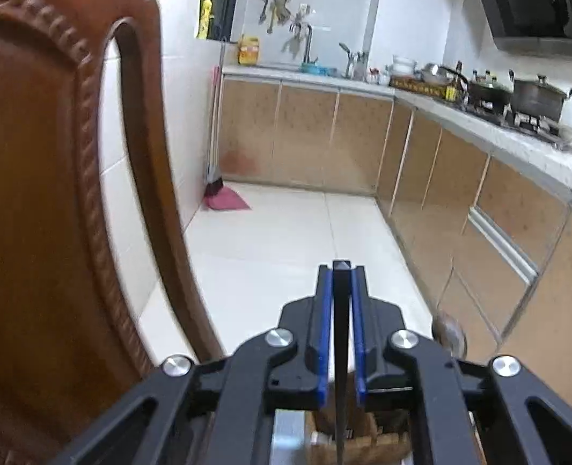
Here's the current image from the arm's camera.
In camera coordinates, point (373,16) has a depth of 1.88 meters.
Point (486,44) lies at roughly 1.58 meters from the camera.
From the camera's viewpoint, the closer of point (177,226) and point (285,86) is point (177,226).
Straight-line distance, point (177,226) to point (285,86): 1.88 meters.
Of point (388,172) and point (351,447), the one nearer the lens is point (351,447).
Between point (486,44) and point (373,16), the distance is 0.82 meters.
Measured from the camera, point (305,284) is 1.44 meters away.
